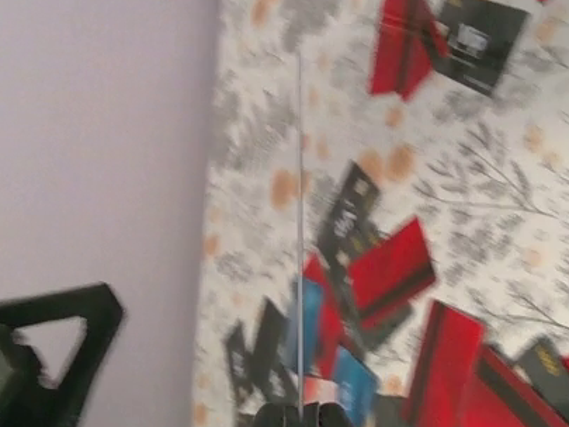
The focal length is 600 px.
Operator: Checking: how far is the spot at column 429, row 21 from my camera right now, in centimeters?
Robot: 37.3
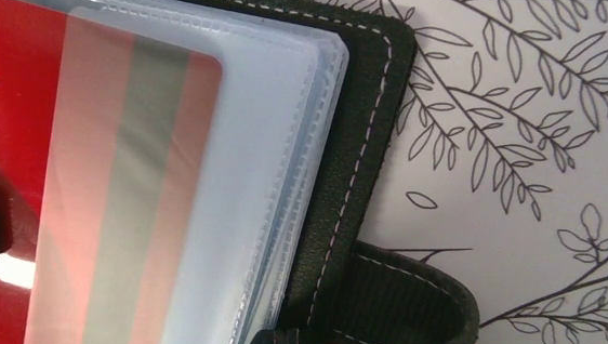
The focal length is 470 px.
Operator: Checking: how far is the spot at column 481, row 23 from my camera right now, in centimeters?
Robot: 7.8
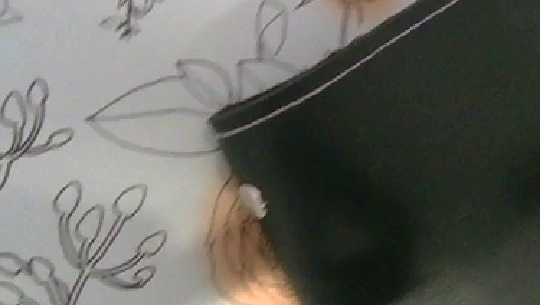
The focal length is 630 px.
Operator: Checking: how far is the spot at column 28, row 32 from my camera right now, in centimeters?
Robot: 10.6
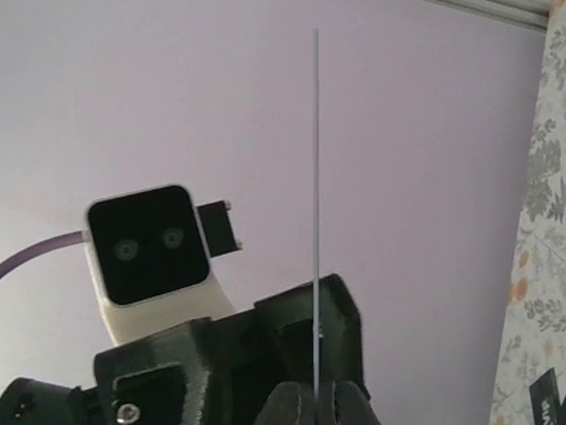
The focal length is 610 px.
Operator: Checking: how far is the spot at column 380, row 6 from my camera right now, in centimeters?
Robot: 85.2
